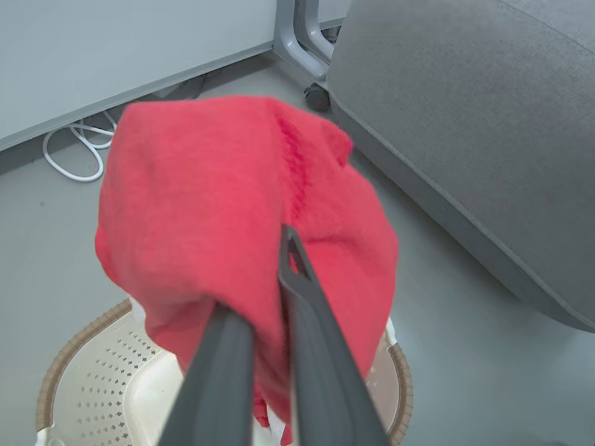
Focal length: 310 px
Let me check the distance from the spot at pixel x=14, y=183 to the basket at x=87, y=383. Use cm. No need to be exact. Don't guess: give "absent" if it isn't shown.
=> 41
Estimate how far from the lens the spot at pixel x=43, y=222 is. Use cm. No need to be exact.
=> 45
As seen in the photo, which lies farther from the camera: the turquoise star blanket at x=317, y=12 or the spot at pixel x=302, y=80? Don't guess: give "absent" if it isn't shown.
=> absent
Judging from the image, how far is the spot at pixel x=473, y=420 from the spot at pixel x=502, y=375, in cm? No need to be exact.
=> 8
